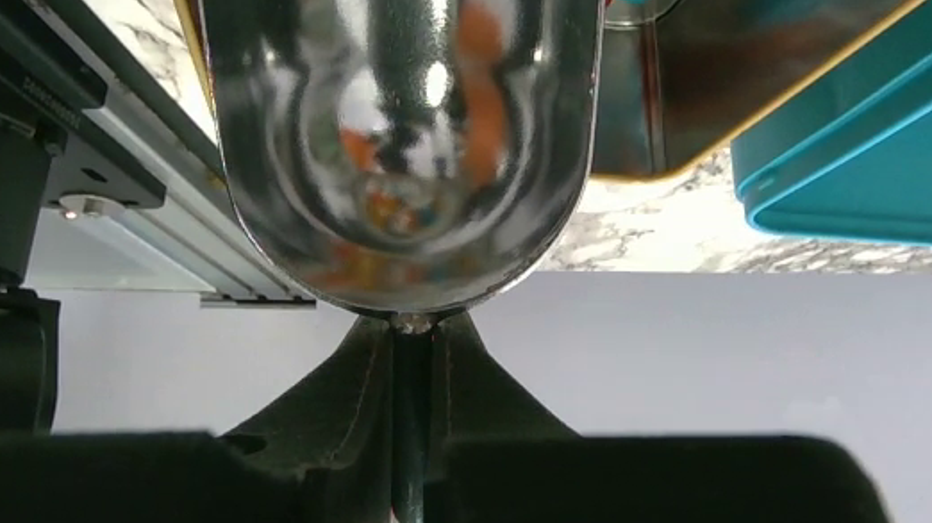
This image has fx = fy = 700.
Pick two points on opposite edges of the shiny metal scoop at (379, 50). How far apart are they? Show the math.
Real size ~ 6.2 cm
Opposite edges: (206, 50), (597, 50)
Size in pixels = 597 - 206 = 391 px
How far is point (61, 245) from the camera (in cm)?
43.9
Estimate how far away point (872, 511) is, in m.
0.035
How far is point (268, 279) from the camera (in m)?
0.516
